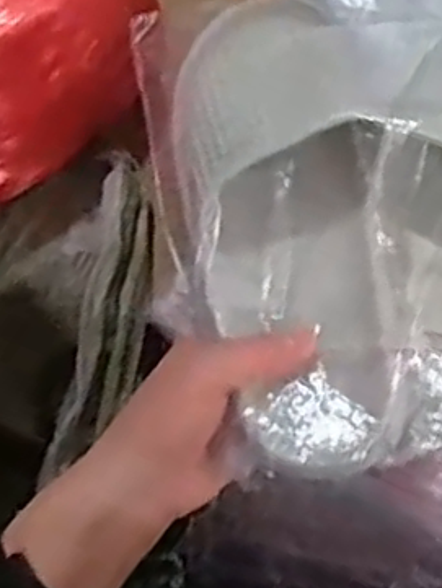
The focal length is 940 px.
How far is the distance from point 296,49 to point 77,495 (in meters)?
0.24

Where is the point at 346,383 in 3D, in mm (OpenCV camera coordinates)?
(62, 44, 459)

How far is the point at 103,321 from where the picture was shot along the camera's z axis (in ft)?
1.85

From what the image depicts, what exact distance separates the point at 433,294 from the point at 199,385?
0.436ft

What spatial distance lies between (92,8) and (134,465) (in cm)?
27.0

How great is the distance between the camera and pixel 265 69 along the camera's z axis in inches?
18.35

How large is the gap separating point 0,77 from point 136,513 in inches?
10.01

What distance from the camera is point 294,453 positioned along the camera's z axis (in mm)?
444

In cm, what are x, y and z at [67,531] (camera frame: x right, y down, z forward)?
(-6.9, 10.9, 45.3)

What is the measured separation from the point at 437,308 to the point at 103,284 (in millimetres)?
197

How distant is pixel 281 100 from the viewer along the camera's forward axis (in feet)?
1.49

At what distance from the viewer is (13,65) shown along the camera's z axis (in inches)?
21.03

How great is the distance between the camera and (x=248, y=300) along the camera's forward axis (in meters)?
0.48

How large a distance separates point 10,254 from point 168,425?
20.4 cm

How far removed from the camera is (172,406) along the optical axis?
44.9cm

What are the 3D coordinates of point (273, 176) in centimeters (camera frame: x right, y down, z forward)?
(2.6, -5.8, 46.2)

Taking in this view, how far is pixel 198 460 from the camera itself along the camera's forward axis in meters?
0.46

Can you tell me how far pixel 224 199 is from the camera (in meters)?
0.46
